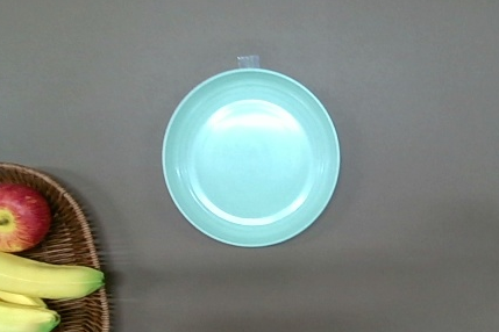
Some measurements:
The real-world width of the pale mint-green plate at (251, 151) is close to 0.196 m.
